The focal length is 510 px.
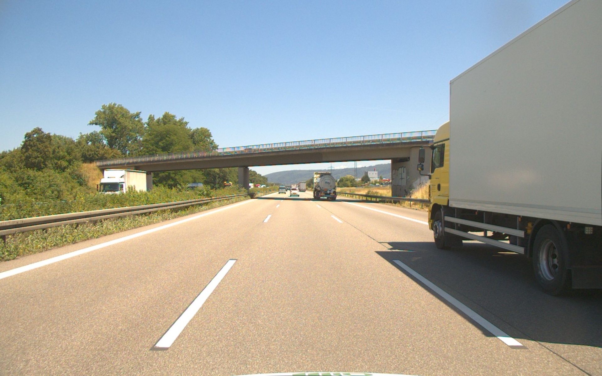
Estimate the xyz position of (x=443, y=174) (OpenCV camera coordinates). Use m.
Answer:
(3.59, -0.25, 13.20)

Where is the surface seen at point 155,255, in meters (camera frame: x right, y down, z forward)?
(-3.38, 1.51, 11.36)

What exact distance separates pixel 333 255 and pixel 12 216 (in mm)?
7516

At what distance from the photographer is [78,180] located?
79555mm

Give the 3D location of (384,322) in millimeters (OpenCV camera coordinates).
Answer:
(891, 1486, 5738)

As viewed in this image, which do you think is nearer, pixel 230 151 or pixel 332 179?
pixel 332 179

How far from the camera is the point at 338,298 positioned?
7150 mm

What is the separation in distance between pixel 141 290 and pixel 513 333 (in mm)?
5055

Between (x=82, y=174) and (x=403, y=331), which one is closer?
(x=403, y=331)

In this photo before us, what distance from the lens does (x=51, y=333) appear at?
5315mm

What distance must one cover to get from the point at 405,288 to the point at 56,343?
194 inches

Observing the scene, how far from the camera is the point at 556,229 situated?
7.50 metres

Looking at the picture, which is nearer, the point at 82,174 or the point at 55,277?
the point at 55,277

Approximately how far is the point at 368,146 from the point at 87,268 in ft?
168

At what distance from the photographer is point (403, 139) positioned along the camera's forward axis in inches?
2277

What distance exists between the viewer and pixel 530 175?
8128 mm

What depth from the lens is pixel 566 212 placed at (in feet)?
23.1

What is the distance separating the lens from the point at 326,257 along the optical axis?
1128 centimetres

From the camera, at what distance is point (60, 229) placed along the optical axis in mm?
13468

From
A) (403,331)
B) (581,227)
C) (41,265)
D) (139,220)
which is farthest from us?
(139,220)

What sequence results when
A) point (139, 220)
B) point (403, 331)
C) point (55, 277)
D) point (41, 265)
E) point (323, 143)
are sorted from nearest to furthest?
1. point (403, 331)
2. point (55, 277)
3. point (41, 265)
4. point (139, 220)
5. point (323, 143)

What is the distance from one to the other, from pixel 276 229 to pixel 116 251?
24.8 ft

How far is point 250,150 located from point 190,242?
59709 millimetres
